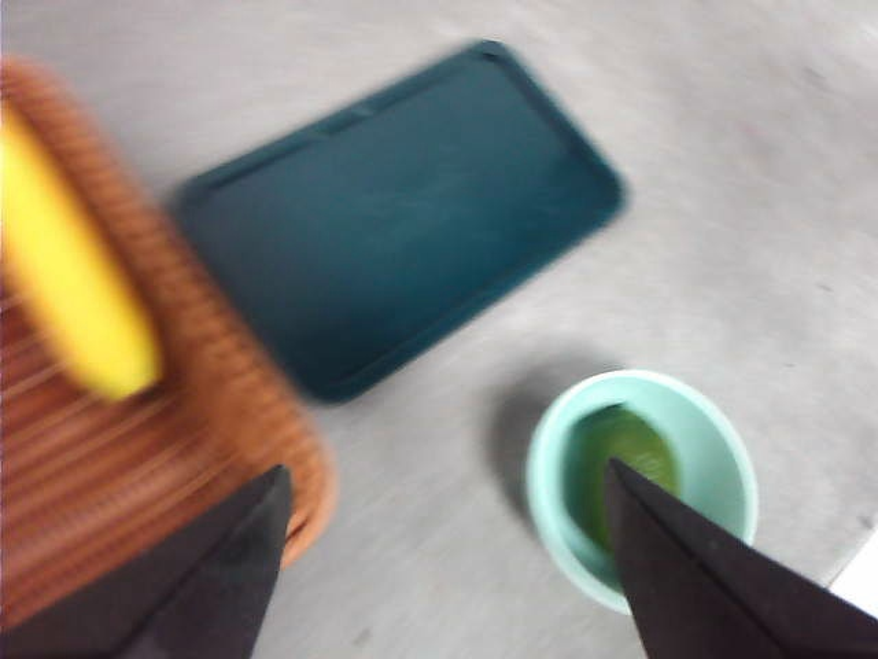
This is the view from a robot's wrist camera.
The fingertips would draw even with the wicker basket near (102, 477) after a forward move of 0.161 m.
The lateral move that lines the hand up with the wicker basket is 0.173 m left.
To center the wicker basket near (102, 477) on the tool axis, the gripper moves 0.173 m left and 0.106 m down.
